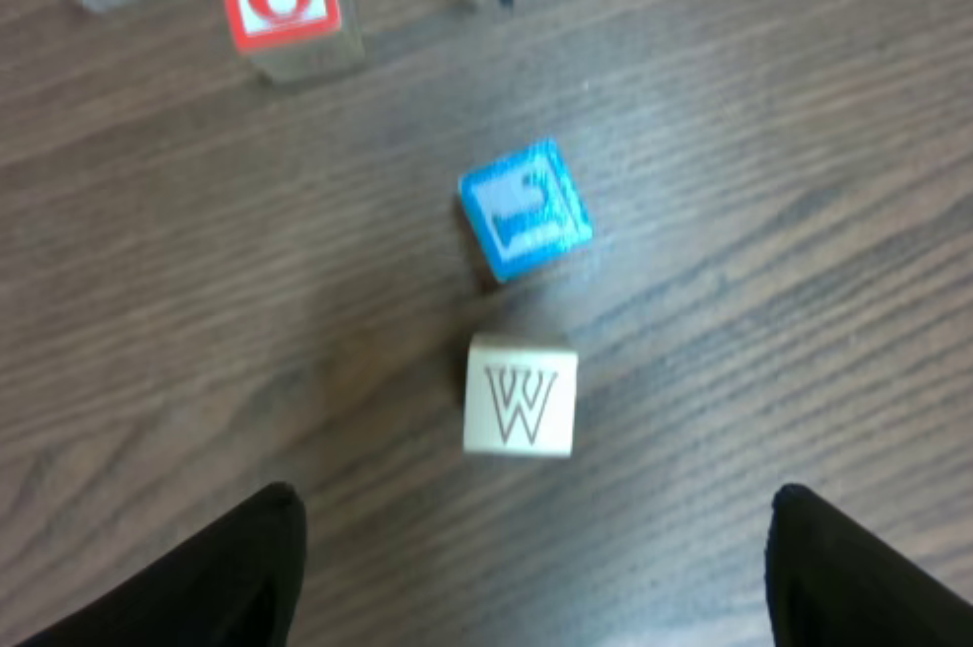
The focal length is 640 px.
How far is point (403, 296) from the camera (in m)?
0.20
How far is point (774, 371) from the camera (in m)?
0.21
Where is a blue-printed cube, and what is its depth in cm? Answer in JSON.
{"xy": [522, 202], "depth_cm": 17.3}
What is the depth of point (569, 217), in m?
0.17
